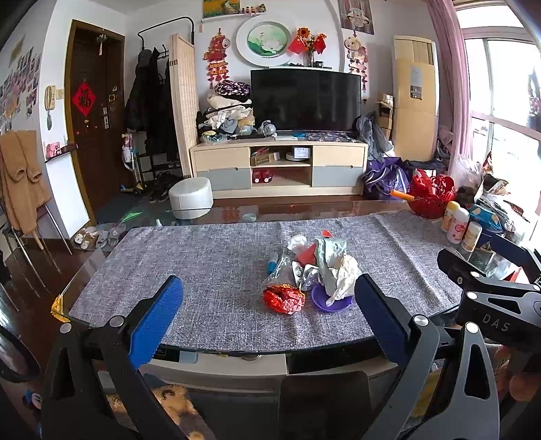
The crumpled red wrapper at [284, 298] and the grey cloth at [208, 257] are 8.9 inches apart.
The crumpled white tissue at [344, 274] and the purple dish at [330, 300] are 2.2 inches apart.
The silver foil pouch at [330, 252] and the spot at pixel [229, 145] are 55.7 inches apart.
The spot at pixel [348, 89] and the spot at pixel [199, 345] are 87.4 inches apart.
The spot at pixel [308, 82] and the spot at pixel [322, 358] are 81.2 inches apart.
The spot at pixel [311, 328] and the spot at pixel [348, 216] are 16.4 inches apart.
